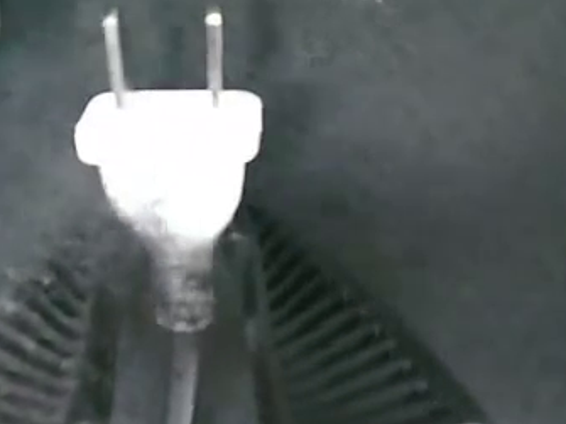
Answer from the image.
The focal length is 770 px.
From the viewpoint of this photo, the white two-prong plug at 168,144 is 10.3 centimetres away.
From the viewpoint of this photo, the point at 75,399 is 9.2 centimetres away.
From the viewpoint of this photo, the point at 87,44 is 10.9 centimetres away.
From the viewpoint of this photo, the point at 103,212 is 12.3 centimetres away.
From the viewpoint of this photo, the point at 436,65 is 11.3 centimetres away.
From the viewpoint of this photo, the point at 546,108 is 11.7 centimetres away.
